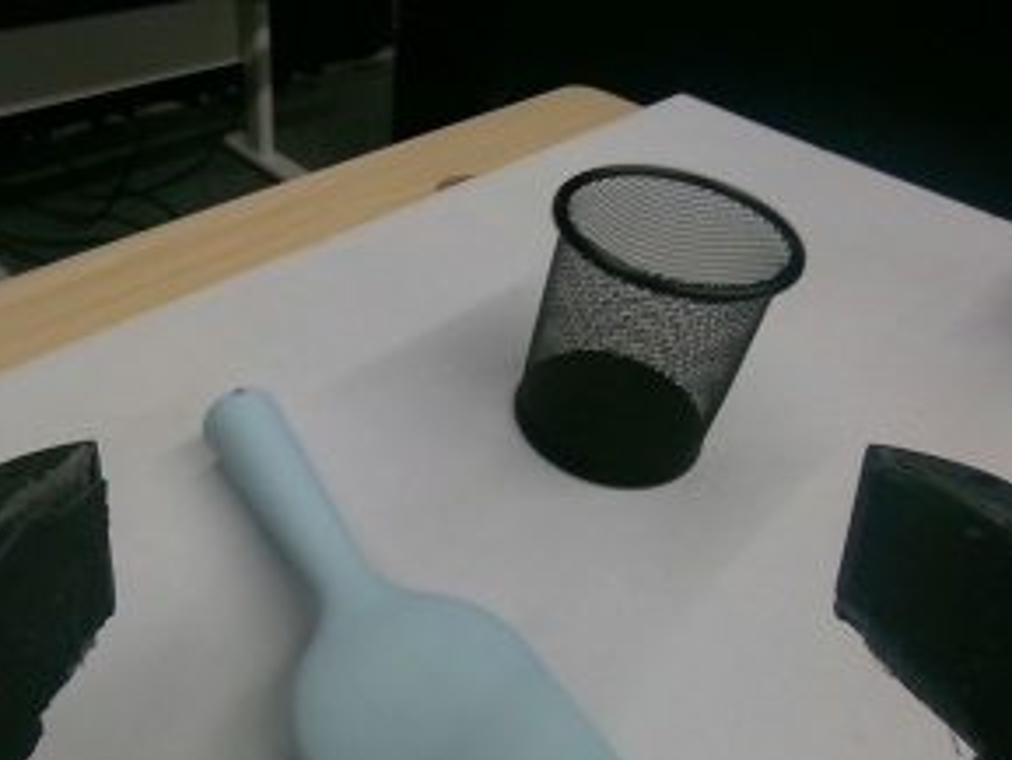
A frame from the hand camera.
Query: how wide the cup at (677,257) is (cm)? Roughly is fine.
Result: 8 cm
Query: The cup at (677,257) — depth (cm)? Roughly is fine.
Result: 31 cm
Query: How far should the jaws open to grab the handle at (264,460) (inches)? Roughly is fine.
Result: 1 in
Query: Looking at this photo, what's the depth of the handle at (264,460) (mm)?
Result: 270 mm
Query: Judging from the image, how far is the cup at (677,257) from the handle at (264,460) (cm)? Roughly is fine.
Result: 19 cm
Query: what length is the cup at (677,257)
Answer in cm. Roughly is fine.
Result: 13 cm
